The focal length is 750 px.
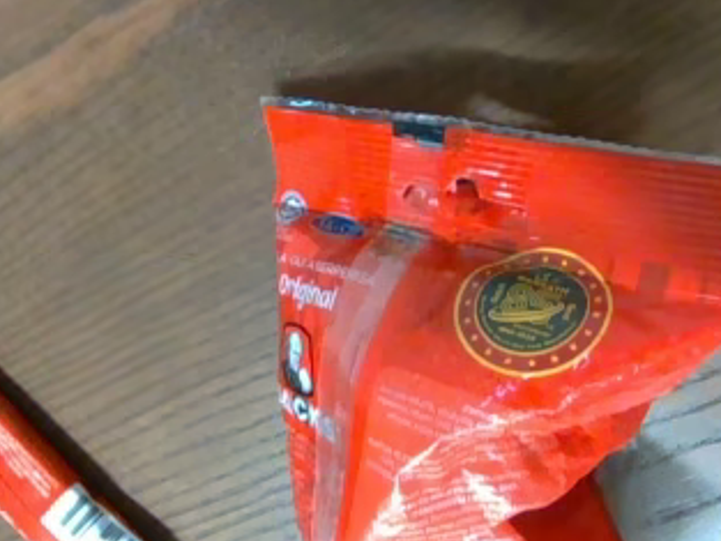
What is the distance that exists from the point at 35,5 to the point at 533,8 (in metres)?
0.137

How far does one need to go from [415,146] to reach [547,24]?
2.08 inches

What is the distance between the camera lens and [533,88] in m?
0.174

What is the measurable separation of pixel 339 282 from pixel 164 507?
119 millimetres

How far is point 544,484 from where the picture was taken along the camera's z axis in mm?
136

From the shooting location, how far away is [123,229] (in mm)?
212

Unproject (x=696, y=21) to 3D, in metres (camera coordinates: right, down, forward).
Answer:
(0.074, -0.054, 0.162)

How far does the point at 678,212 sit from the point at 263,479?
0.463 feet

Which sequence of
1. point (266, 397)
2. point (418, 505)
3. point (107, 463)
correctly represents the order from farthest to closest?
point (107, 463)
point (266, 397)
point (418, 505)

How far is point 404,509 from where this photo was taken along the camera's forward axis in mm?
142

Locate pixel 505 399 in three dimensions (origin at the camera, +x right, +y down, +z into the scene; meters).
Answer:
(0.024, 0.022, 0.129)

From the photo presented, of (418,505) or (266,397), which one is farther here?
(266,397)

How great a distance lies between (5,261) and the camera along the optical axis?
0.225 metres

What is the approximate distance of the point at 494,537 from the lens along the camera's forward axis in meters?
0.145

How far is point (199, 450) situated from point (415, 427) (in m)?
0.106

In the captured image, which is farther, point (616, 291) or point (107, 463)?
point (107, 463)

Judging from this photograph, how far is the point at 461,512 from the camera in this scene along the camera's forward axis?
141 millimetres

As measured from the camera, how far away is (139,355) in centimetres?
21.9

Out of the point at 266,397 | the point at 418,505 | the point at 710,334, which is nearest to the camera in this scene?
the point at 710,334

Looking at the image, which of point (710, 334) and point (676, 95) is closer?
point (710, 334)

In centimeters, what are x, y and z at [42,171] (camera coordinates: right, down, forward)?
(-9.3, -2.9, 21.5)

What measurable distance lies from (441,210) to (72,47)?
0.126 m

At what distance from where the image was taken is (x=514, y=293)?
0.432 feet
